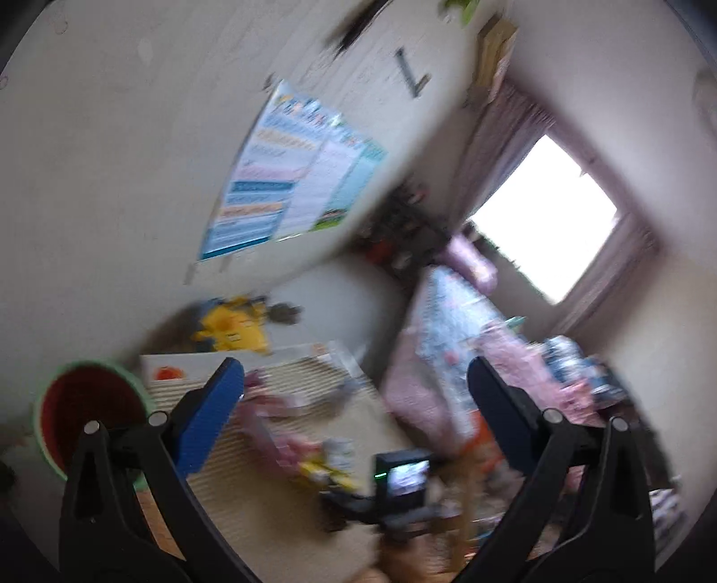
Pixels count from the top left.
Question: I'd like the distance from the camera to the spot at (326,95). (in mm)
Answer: approximately 727 millimetres

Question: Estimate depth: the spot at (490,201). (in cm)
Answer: approximately 251.8 centimetres

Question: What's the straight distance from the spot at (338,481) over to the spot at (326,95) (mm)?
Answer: approximately 997 millimetres

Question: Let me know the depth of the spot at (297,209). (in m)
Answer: approximately 1.176 metres

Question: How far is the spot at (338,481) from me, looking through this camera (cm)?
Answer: approximately 38.5 centimetres

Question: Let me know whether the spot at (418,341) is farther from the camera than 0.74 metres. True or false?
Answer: true

